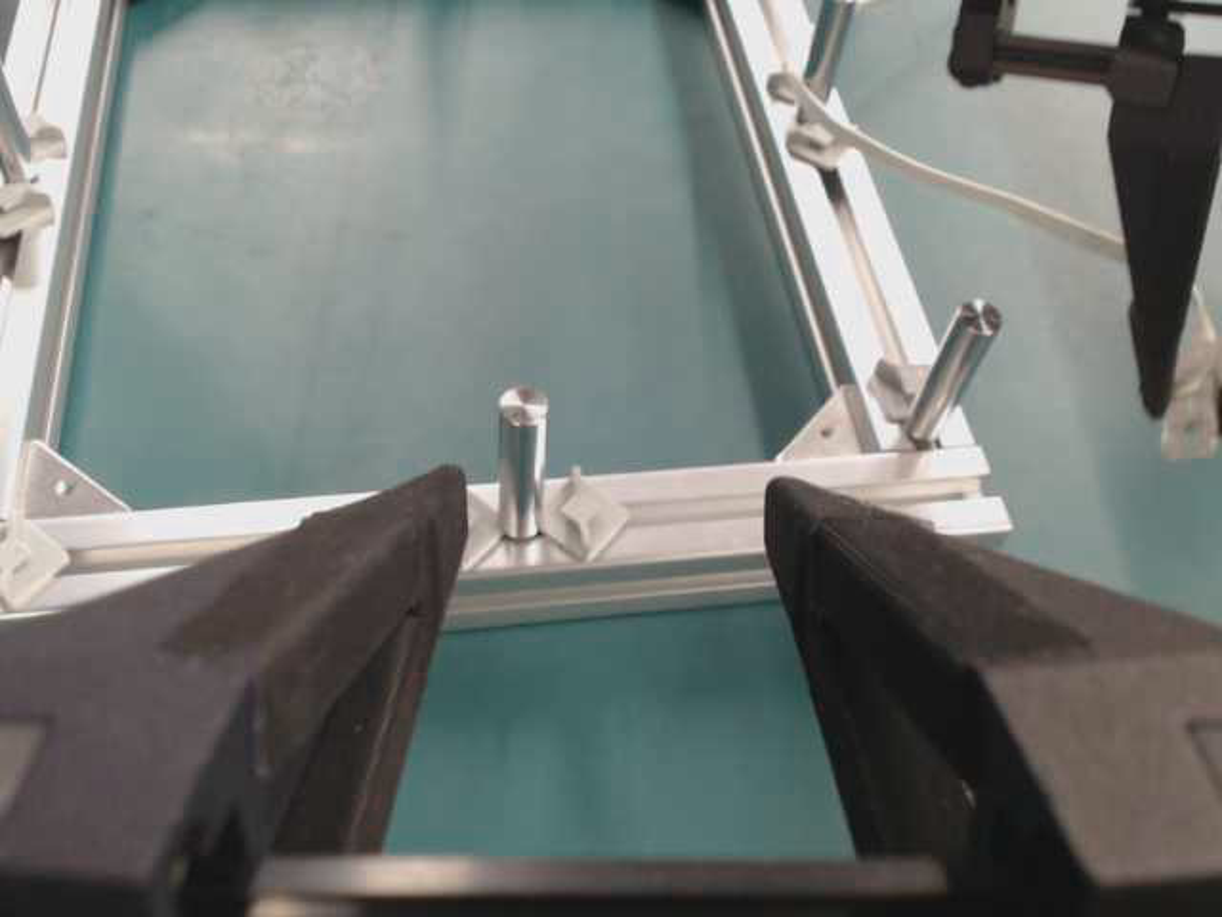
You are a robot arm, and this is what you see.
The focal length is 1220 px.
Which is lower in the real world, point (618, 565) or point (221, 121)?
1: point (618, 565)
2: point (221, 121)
2
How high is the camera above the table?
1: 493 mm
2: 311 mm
2
